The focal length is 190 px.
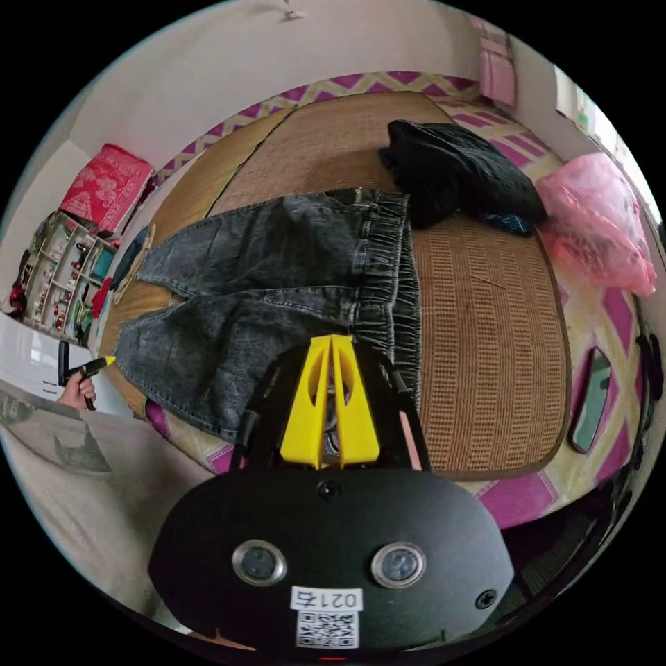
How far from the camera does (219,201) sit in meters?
0.52

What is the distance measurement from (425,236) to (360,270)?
13.5 cm

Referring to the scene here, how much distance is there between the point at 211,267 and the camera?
15.53 inches

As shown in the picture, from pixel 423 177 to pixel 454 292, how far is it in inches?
7.47

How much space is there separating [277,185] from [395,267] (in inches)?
17.43

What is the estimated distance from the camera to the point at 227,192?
1.715 feet

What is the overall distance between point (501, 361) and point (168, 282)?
79.1 cm

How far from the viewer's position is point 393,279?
26.3 cm

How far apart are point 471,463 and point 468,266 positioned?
0.29 metres

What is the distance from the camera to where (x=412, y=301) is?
0.26 m

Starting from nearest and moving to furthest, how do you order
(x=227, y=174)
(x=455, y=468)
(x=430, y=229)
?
(x=455, y=468)
(x=430, y=229)
(x=227, y=174)

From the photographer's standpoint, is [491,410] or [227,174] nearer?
[491,410]

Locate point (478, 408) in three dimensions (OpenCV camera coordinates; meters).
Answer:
(0.190, 0.095, 0.214)

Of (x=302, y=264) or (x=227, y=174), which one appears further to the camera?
(x=227, y=174)

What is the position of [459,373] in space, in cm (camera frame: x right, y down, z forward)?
(16.5, 4.7, 23.2)

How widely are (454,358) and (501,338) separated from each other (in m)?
0.08

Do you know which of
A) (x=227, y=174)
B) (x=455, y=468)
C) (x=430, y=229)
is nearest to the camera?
(x=455, y=468)

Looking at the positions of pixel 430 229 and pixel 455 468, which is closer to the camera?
pixel 455 468

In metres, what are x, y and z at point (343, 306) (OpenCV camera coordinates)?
(0.010, -0.043, 0.270)

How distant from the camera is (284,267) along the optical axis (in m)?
0.33

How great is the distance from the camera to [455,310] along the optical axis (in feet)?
0.82

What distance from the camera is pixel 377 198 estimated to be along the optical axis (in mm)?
293

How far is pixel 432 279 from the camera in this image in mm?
267
